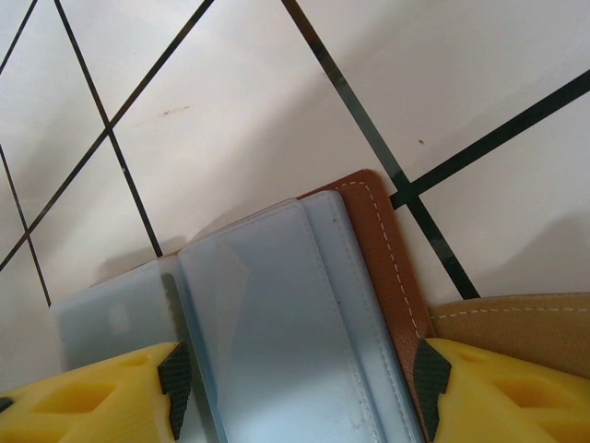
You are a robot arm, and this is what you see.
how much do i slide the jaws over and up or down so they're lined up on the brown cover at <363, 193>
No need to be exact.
right by 2 cm; up by 3 cm
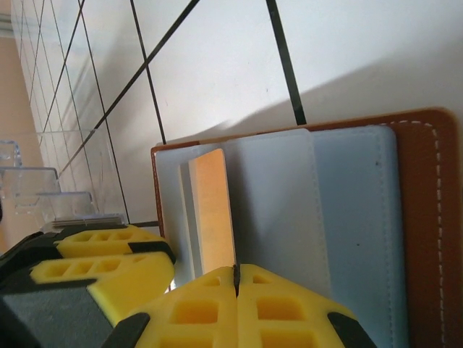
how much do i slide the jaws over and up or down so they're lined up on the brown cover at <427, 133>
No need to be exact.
right by 4 cm; up by 5 cm
